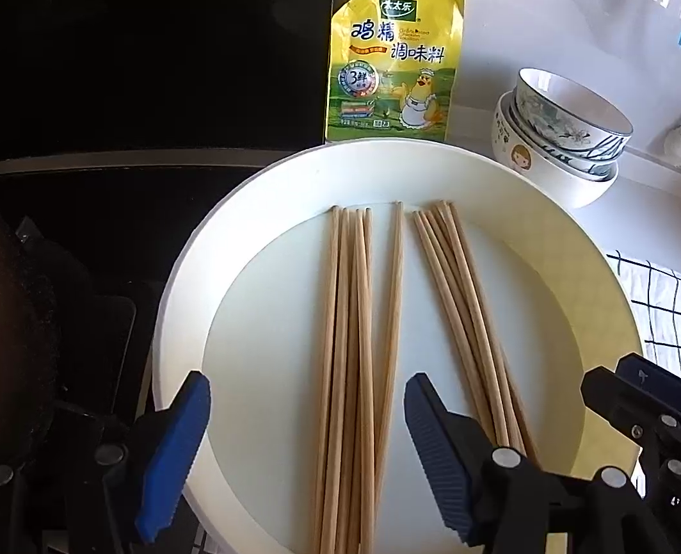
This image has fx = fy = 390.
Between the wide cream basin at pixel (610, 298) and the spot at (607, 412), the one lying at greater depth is the wide cream basin at pixel (610, 298).
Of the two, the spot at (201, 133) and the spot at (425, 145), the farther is the spot at (201, 133).
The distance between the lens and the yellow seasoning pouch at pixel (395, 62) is 12.8 inches.
